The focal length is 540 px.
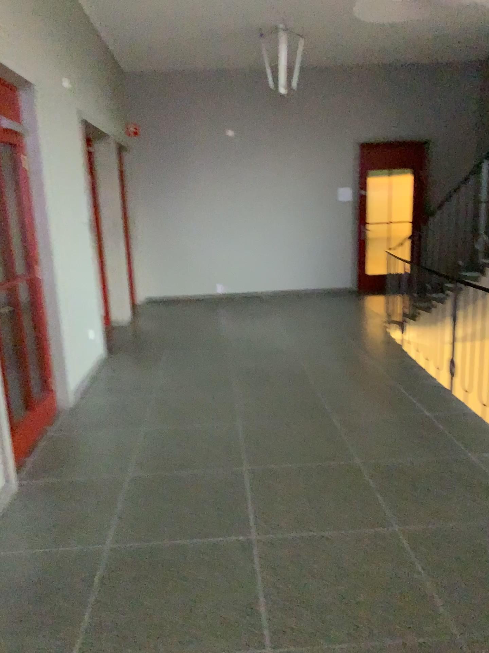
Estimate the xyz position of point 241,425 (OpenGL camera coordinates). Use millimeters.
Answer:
(-10, -758, -3846)

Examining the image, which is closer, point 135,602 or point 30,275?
point 135,602

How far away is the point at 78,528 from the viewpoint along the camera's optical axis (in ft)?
8.76

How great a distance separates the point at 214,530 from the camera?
104 inches

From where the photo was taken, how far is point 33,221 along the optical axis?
12.3ft

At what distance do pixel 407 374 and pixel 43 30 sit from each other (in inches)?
158

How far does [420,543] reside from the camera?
2.48 m

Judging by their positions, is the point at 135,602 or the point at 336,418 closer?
the point at 135,602

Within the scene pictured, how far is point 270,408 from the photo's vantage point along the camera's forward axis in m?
4.16

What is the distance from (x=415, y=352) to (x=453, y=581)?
2914 mm

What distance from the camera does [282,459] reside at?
3.34 m

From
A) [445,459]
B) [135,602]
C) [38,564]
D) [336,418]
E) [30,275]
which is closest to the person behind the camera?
[135,602]

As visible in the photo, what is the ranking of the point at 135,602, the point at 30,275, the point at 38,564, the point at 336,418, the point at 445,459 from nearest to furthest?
the point at 135,602
the point at 38,564
the point at 445,459
the point at 30,275
the point at 336,418

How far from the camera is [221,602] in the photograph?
7.09 feet

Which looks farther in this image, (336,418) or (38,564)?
(336,418)

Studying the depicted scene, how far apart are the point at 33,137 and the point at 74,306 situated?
146cm

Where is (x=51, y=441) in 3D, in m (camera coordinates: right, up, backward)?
(-1.31, -0.83, -3.67)

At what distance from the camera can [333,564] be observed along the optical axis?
2359mm

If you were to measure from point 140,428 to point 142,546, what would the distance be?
1393 mm

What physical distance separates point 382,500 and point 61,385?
99.2 inches

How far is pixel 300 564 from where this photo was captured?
7.76 feet

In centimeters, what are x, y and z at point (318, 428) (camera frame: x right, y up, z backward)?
(52, -76, -377)

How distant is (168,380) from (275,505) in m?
2.25
